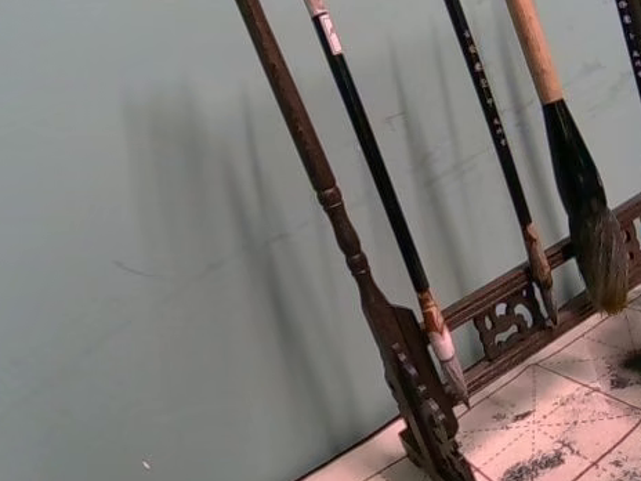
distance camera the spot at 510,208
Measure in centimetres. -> The camera is 42.4 cm from the spot at 510,208.
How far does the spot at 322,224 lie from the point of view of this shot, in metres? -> The depth is 0.389 m.
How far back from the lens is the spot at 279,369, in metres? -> Somewhere near 0.394 m.
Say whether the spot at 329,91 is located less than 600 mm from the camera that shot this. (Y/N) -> Y
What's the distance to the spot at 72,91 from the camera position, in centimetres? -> The spot at 72,91 sits about 33.0 cm away.
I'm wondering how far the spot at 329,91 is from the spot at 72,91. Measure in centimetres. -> Roughly 16.4 cm.
